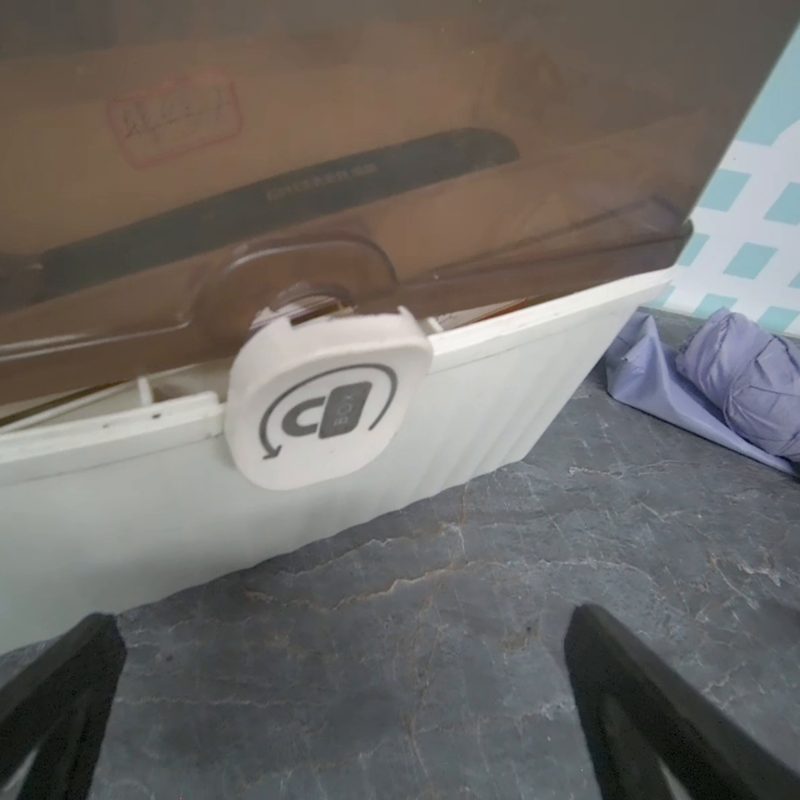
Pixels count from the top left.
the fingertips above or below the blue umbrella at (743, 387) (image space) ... below
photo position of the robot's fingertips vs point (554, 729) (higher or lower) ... higher
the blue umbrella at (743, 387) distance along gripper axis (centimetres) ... 19
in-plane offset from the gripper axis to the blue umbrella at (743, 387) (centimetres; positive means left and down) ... -26, 4
